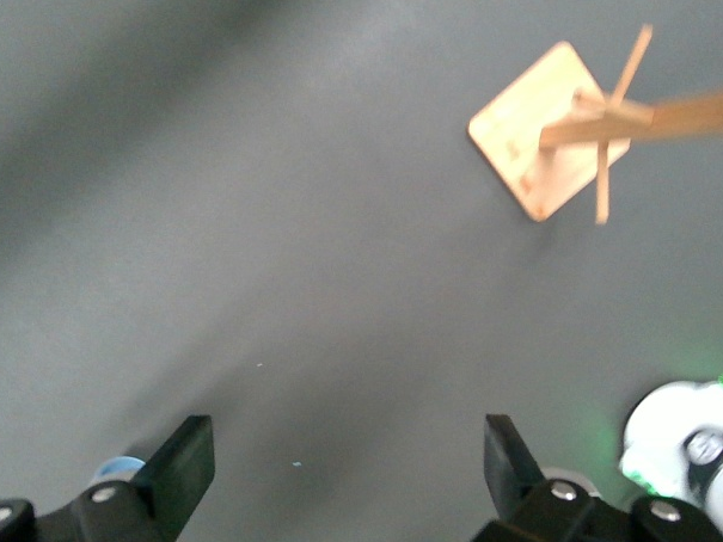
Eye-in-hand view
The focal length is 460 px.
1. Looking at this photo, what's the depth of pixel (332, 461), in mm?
Roughly 667 mm
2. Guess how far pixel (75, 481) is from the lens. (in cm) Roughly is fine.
Roughly 65 cm
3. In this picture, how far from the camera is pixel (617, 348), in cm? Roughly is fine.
Roughly 65 cm
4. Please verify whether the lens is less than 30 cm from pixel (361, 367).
No
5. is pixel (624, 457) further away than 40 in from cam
No
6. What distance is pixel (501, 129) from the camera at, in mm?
Roughly 565 mm
